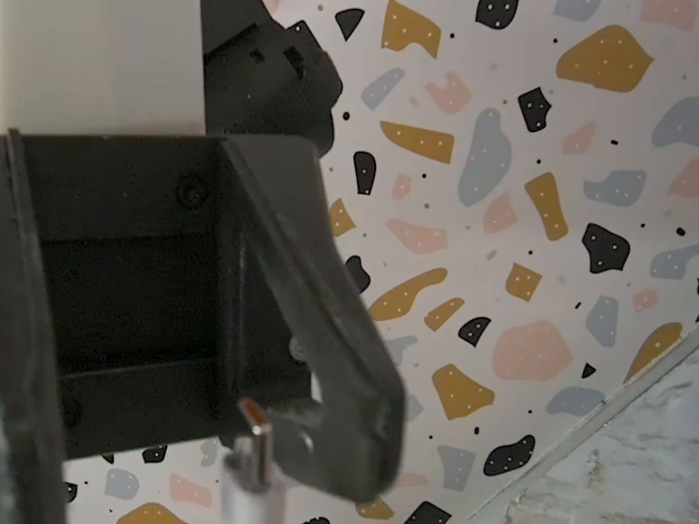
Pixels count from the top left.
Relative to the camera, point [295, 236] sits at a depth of 0.097 metres.
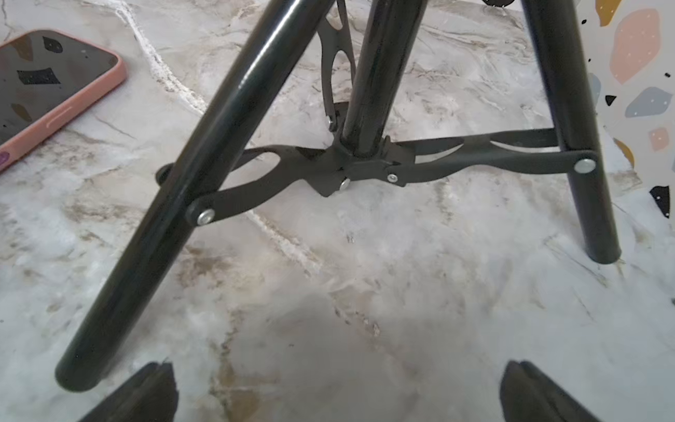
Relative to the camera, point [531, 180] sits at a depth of 0.240 metres.
